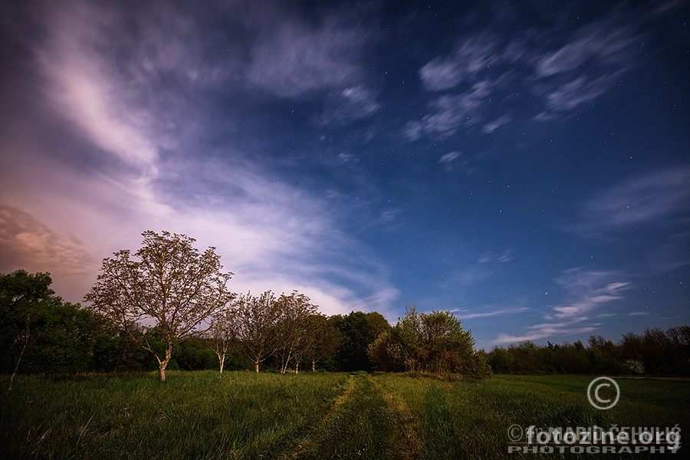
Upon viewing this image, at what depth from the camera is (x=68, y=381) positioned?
11500 mm

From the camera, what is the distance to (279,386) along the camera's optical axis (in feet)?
44.1

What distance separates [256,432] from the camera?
577 centimetres

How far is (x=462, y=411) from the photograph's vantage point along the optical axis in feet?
26.9

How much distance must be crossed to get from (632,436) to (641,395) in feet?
75.9

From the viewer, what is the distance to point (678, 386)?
90.3 ft

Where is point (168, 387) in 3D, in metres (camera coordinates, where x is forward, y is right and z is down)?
(11.62, -7.89, 7.03)

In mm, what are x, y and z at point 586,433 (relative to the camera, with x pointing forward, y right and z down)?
(5555, 5163, 4345)

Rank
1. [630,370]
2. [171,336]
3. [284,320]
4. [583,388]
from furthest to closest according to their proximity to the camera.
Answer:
[630,370] → [284,320] → [583,388] → [171,336]

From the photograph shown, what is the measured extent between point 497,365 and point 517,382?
4891cm

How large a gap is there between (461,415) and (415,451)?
358 cm

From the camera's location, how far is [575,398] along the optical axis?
14.4 meters

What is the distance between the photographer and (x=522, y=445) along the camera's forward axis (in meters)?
5.12

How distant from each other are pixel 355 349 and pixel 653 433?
65499mm

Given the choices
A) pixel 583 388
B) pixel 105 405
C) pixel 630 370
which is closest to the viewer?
pixel 105 405

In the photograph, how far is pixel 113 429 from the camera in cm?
524

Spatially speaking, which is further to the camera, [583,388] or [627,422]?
[583,388]

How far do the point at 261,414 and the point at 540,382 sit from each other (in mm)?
40054

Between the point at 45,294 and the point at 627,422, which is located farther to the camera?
the point at 45,294

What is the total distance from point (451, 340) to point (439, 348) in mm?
1766

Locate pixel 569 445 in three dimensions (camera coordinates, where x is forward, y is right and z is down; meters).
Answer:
(5.18, 4.46, 4.29)

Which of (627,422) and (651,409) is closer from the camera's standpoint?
(627,422)

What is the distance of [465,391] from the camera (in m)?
14.6
